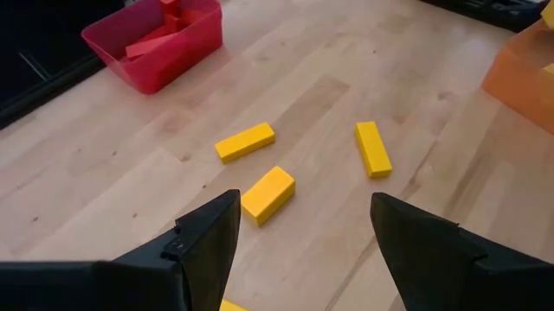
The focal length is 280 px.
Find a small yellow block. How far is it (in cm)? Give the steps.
Position in the image: (248, 141)
Opposite edges: (218, 154), (272, 130)
Apparent size = sqrt((272 - 218)^2 + (154 - 130)^2) = 59 px
Actual size ≈ 7.5 cm
Distance from the camera = focal length * actual size / apparent size = 280 * 7.5 / 59 = 35.6 cm
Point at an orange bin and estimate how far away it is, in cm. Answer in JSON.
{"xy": [518, 82], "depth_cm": 36.6}
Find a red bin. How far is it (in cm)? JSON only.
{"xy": [149, 72], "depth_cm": 39.9}
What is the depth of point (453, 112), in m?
0.389
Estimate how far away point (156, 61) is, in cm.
39.9
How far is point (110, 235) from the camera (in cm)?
31.2
